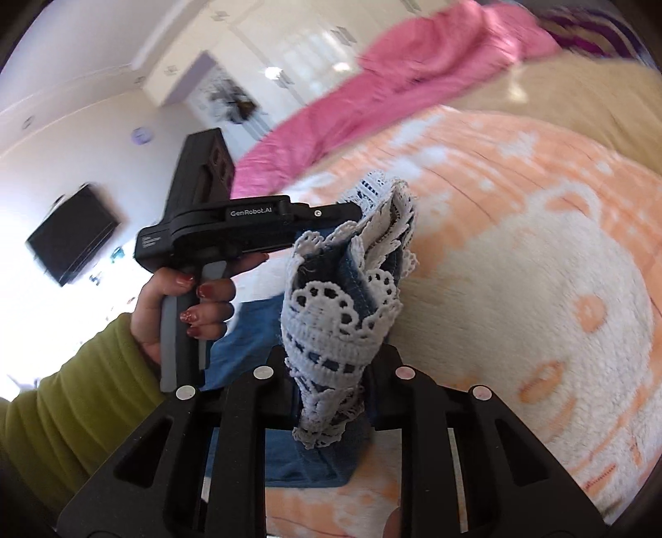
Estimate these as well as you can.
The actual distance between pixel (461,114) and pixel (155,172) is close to 2740 mm.
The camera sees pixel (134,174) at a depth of 1820 mm.
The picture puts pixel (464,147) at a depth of 297 mm.
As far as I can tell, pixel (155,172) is 2058 mm from the camera.
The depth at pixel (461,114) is 392 mm.
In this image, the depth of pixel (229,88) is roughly 2618 mm.
